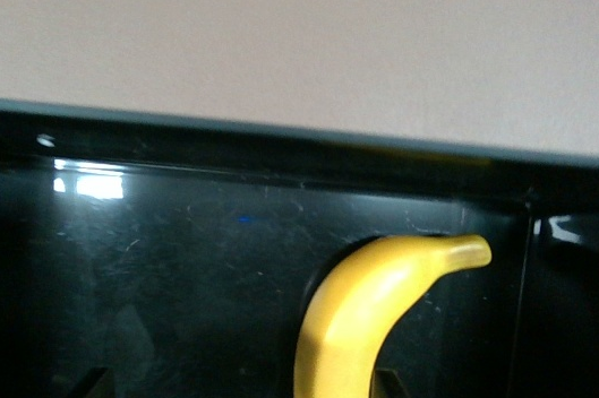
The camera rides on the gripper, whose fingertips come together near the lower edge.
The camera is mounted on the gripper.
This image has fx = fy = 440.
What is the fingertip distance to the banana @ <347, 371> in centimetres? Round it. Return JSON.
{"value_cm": 6}
